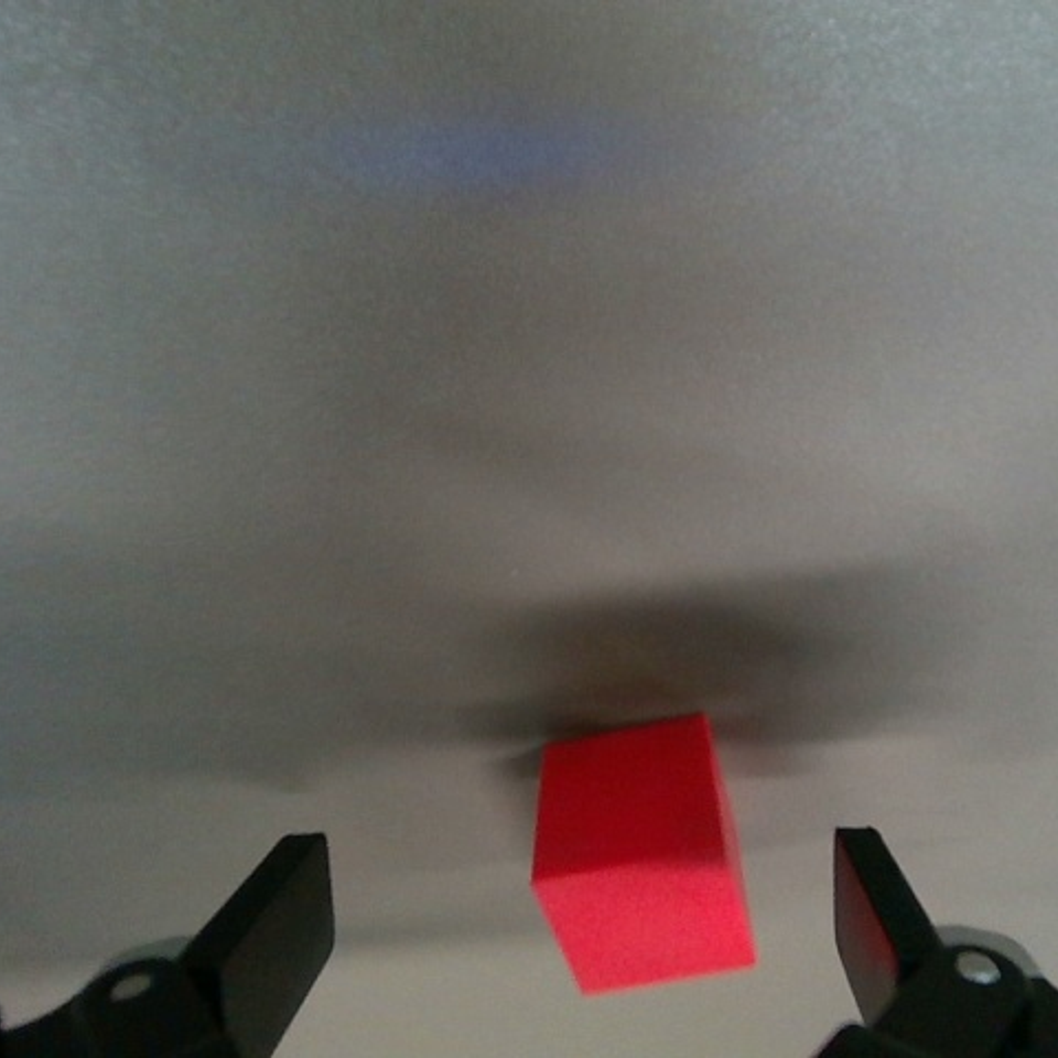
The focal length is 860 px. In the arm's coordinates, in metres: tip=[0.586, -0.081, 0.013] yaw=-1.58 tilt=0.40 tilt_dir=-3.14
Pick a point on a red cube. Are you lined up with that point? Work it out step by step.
Red cube: at (638, 876)
Where the gripper would land: (583, 842)
Gap right in the picture: about 0.010 m
Gap up in the picture: about 0.006 m (measured in the arm's xy plane; from this camera angle, the point appears below the landing spot)
Picture right, in the arm's axes = (cos(yaw), sin(yaw)) = (cos(-1.58), sin(-1.58)) = (-0.009, -1.000)
Picture up, in the arm's axes = (-sin(yaw), cos(yaw)) = (1.000, -0.009)
Move = gap right * picture right + gap up * picture up = 0.010 * (-0.009, -1.000) + 0.006 * (1.000, -0.009) = (0.006, -0.010) m
New position = tip + move = (0.586, -0.081) + (0.006, -0.010) = (0.592, -0.091) m
Length of the move = sqrt(0.006^2 + (-0.010)^2) = 0.012 m
Lined up (within 0.02 m)? 0.012 < 0.02, so yes
